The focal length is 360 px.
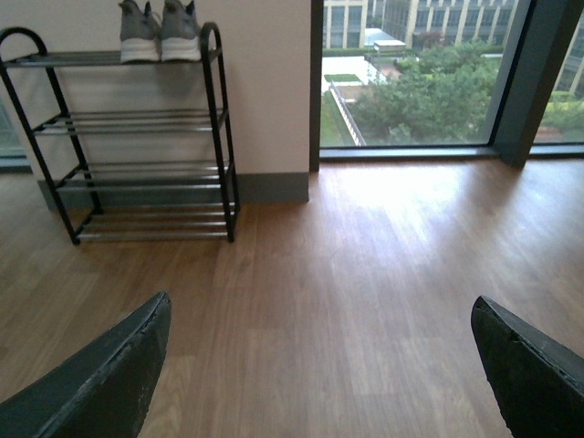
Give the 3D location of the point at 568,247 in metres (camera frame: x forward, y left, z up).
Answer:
(1.001, -0.770, -0.068)

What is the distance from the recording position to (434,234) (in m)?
1.06

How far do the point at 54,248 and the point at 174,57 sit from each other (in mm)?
640

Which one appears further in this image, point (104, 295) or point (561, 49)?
point (561, 49)

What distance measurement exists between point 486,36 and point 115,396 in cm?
162.2

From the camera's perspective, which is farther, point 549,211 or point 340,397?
point 549,211

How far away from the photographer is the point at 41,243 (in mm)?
1043

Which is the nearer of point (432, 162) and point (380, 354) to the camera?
point (380, 354)

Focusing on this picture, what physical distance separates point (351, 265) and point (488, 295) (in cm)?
32.7

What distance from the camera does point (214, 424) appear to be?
23.57 inches

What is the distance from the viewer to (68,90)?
1.00 metres

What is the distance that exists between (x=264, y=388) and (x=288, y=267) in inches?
13.25

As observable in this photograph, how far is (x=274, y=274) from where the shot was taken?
91.2 cm

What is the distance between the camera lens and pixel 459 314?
798 mm

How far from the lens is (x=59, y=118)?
102.0 cm

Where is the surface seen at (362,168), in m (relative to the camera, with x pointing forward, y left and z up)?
(1.444, -0.280, 0.218)

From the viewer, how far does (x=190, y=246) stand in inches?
39.92

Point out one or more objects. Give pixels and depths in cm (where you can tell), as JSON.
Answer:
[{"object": "dark pillar", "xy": [535, 73], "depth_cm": 128.9}, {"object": "shoe rack", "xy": [137, 137]}]
